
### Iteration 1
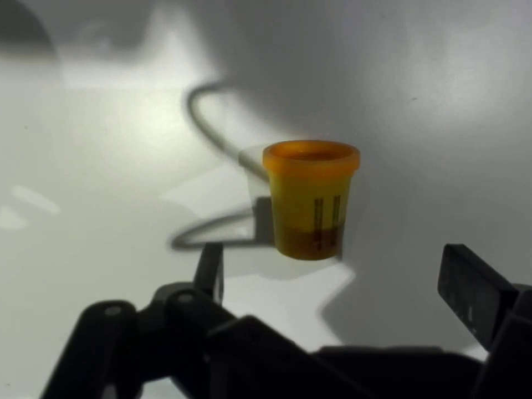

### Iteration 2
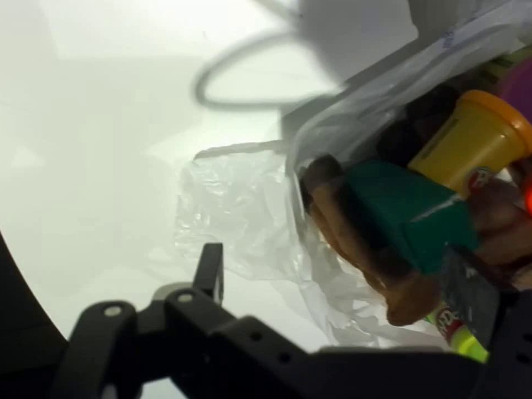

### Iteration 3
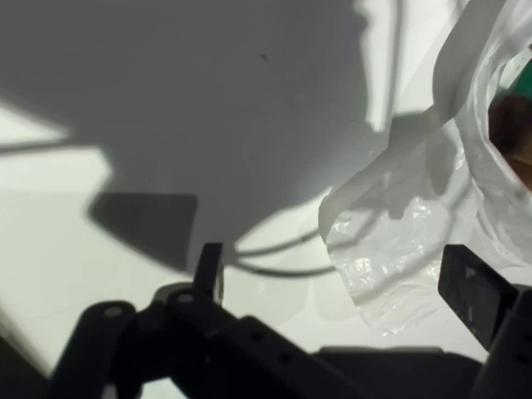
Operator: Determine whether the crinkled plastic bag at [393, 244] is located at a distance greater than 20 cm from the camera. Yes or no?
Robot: yes
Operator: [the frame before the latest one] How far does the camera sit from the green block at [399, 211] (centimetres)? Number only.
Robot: 22.8
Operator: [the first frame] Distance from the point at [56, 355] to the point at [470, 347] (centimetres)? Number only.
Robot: 27.7
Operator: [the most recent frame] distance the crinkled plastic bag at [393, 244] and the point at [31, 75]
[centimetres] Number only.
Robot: 19.9
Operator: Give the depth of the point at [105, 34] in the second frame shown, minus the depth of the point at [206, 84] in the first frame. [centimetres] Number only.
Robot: 4.9
